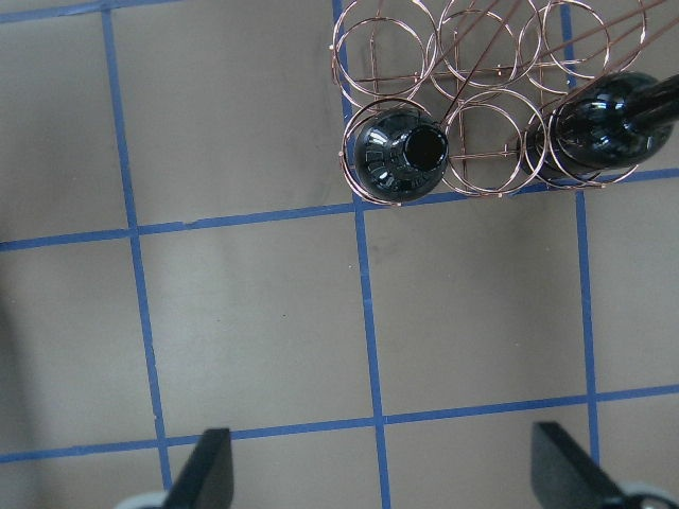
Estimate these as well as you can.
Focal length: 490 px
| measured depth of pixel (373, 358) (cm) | 54.5 |
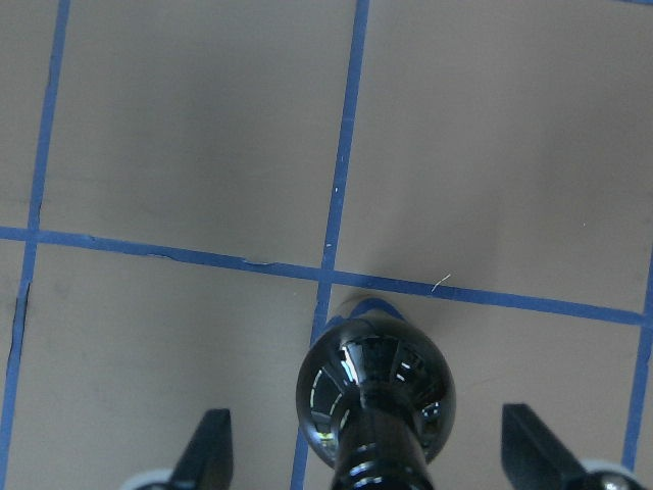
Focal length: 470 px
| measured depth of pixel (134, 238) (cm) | 37.8 |
